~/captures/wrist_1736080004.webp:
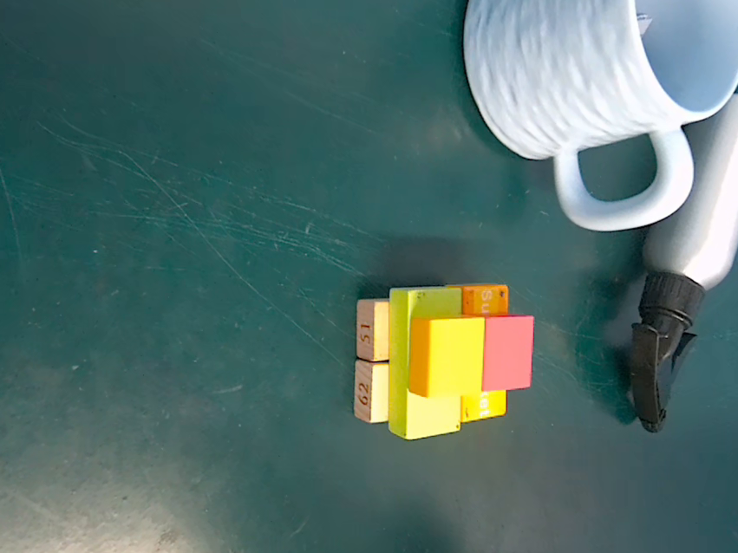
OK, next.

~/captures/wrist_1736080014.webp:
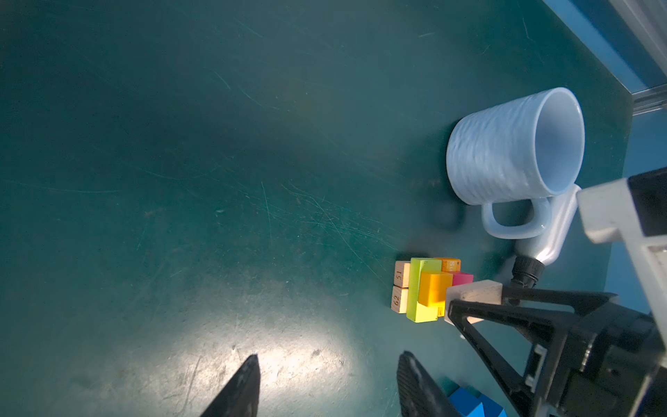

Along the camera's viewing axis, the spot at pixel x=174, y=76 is 0.165 m out.
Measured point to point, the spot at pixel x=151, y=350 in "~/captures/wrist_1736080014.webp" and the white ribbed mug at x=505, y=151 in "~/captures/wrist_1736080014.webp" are 0.332 m apart.
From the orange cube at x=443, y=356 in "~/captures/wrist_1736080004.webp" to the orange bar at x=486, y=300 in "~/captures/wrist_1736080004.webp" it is 0.044 m.
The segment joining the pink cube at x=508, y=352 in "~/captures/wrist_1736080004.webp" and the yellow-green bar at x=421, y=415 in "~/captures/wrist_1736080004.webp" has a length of 0.046 m.
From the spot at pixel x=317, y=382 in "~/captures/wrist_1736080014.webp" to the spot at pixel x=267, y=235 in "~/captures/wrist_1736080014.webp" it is 0.142 m.
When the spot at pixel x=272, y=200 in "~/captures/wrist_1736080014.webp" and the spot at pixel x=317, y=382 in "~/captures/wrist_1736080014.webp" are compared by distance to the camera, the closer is the spot at pixel x=272, y=200 in "~/captures/wrist_1736080014.webp".
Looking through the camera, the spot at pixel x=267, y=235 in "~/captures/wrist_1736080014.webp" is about 0.198 m away.
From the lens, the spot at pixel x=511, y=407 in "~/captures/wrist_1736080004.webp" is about 0.325 m away.
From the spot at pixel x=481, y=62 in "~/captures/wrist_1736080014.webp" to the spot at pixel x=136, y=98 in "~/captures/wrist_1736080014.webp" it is 0.358 m.
